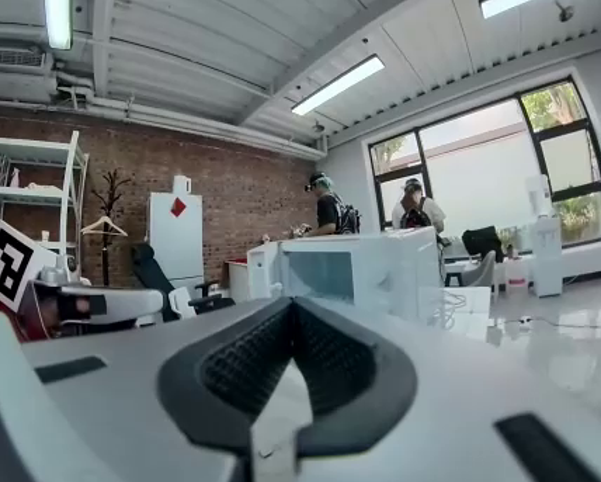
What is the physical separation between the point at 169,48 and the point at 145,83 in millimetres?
672

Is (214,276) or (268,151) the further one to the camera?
(268,151)

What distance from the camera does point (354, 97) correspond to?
8.158 ft

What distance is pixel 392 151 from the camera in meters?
3.20

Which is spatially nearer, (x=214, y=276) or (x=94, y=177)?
(x=94, y=177)

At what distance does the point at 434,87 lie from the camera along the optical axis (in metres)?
2.21

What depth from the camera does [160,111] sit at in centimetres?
188.8

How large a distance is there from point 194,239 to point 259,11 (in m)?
2.22

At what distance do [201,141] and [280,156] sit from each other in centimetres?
137.4

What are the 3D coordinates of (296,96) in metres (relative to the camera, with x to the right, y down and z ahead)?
(-0.036, -1.879, 2.371)

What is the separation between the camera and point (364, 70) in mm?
1547

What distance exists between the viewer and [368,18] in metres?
1.11

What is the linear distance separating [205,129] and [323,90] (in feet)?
5.25

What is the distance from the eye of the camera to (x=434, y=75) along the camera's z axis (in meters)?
1.95

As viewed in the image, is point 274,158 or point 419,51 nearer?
point 419,51

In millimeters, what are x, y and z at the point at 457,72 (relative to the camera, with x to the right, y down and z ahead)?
(2084, -2041, 1841)

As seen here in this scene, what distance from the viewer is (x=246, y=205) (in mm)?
3102

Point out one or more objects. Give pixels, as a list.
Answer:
- microwave (355, 267)
